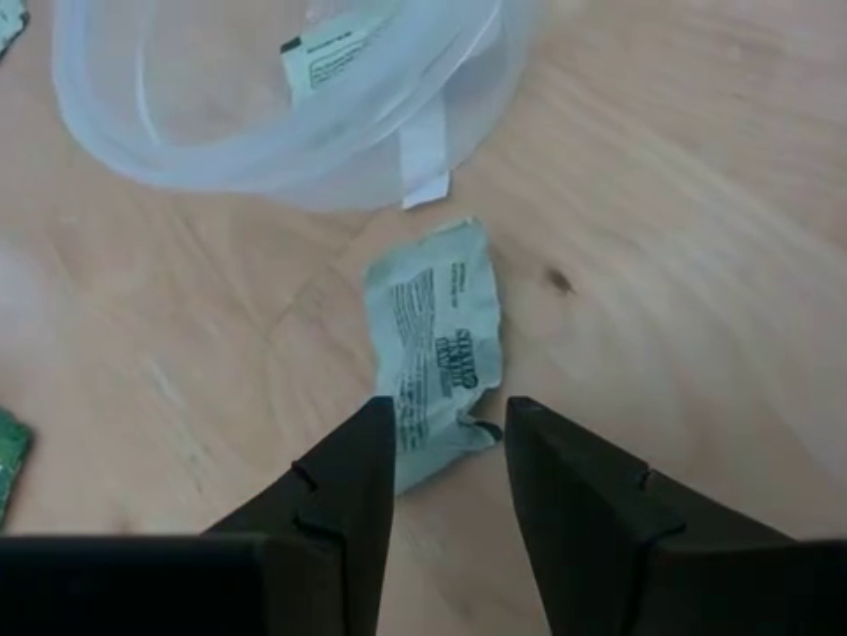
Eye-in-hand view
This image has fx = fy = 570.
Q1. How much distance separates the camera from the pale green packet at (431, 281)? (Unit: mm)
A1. 119

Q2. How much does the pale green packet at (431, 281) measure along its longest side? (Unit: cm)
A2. 4.6

